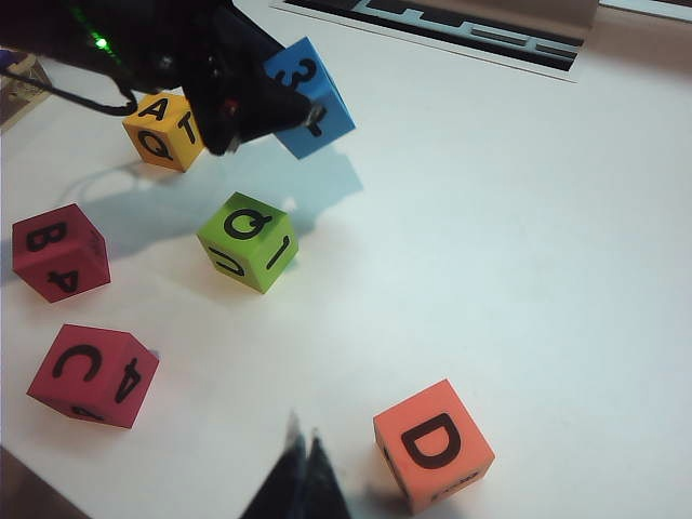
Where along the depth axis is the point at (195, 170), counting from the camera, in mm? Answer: 488 mm
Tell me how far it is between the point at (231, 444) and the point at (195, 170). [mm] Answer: 273 mm
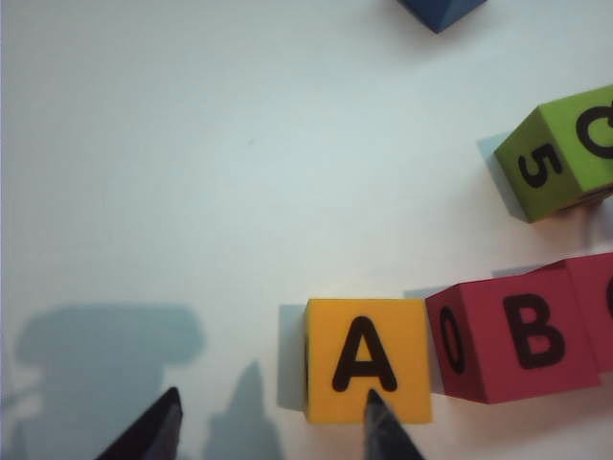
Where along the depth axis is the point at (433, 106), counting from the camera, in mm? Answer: 274 mm
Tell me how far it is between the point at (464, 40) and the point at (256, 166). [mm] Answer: 164 mm
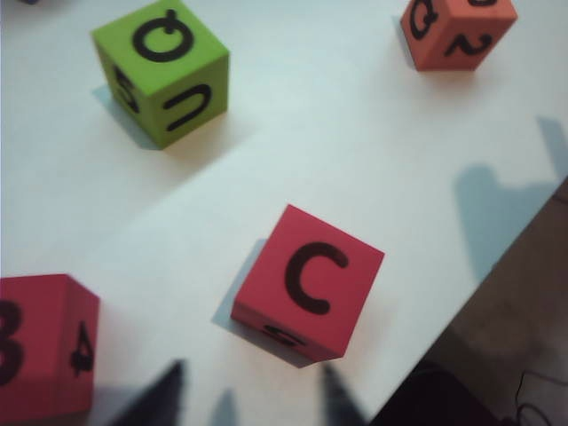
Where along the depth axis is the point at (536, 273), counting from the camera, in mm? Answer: 1088 mm
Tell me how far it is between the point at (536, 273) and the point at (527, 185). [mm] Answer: 969 mm
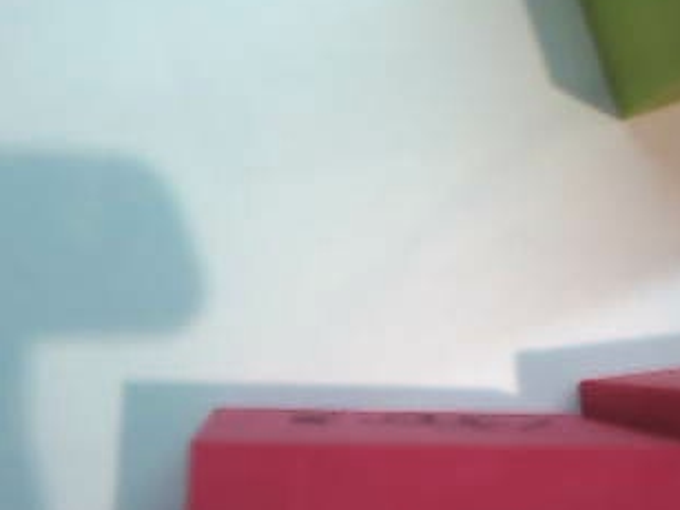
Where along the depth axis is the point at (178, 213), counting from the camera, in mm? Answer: 144 mm
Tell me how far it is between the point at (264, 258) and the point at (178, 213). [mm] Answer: 13 mm
